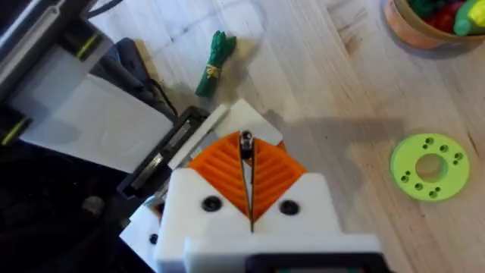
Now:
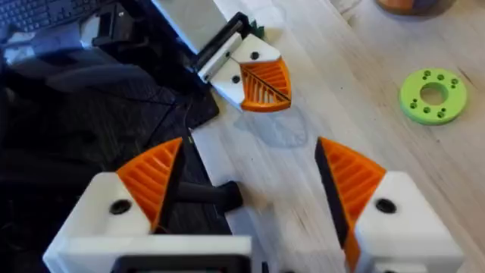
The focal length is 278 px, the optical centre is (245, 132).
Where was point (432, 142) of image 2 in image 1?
[416, 217]
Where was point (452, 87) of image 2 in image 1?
[455, 163]
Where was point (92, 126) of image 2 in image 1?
hidden
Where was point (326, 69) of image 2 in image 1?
[310, 110]
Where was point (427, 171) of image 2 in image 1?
[404, 247]
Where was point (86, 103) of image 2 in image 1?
hidden
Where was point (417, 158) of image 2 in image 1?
[397, 231]
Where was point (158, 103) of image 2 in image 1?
hidden
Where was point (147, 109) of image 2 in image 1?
hidden
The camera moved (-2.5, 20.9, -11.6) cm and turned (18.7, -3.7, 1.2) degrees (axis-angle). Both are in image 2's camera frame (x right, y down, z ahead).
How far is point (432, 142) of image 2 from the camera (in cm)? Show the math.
In image 1: (416, 217)
Lens distortion: small
With the camera's turn undone = (416, 217) rotated by (-18.7, 3.7, -1.2) degrees = (480, 335)
Disparity in y = 335 - 142 = 193 px
Pixels from centre = 335 - 132 = 203 px
Depth = (focal length * move down - pixels from centre * move ahead) / disparity = (278 * 20.9 - 203 * (-11.6)) / 193 = (5810.2 - (-2354.8)) / 193 = 8165 / 193 = 42.3 cm
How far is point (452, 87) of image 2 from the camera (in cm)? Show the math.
In image 1: (455, 163)
Lens distortion: small
With the camera's turn undone = (455, 163) rotated by (-18.7, 3.7, -1.2) degrees = (509, 261)
Disparity in y = 261 - 87 = 174 px
Pixels from centre = 261 - 132 = 129 px
Depth = (focal length * move down - pixels from centre * move ahead) / disparity = (278 * 20.9 - 129 * (-11.6)) / 174 = (5810.2 - (-1496.4)) / 174 = 7306.6 / 174 = 42.0 cm
